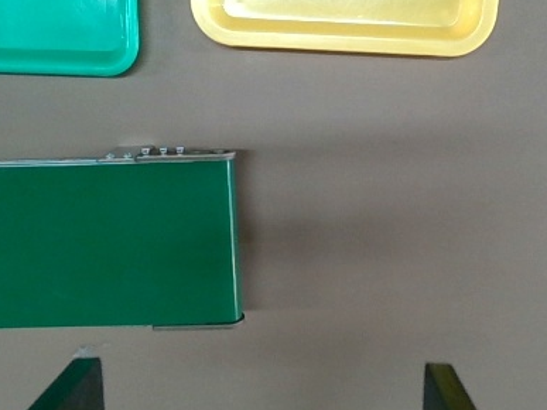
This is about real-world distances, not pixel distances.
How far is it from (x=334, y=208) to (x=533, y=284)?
0.731ft

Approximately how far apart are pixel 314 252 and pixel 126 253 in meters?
0.181

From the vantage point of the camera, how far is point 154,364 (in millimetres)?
598

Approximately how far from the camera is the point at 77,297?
1.644ft

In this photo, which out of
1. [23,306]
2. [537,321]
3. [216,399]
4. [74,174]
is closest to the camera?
[74,174]

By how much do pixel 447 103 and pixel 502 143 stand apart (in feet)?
0.221

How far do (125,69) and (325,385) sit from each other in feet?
1.253

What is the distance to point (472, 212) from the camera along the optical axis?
0.533 metres

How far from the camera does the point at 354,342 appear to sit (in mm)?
580

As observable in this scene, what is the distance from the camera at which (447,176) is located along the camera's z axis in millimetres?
524

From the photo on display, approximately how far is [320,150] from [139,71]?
0.606 feet

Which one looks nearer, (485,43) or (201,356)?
(485,43)

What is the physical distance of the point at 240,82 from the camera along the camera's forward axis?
1.670 feet

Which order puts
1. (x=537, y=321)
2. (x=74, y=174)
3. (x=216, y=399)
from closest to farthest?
(x=74, y=174)
(x=537, y=321)
(x=216, y=399)

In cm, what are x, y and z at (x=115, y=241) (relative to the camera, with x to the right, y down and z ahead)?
(-13.7, 3.1, 48.6)

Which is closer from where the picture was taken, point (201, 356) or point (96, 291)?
point (96, 291)

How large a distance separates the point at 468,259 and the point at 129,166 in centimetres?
34.0

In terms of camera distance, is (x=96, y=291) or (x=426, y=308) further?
(x=426, y=308)

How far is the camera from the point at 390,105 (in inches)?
19.98

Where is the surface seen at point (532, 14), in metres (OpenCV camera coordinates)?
(0.237, -0.174, 0.478)

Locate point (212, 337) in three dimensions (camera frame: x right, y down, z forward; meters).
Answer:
(-0.063, 0.138, 0.586)

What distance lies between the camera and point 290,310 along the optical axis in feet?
1.878

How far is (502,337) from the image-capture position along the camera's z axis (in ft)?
1.872
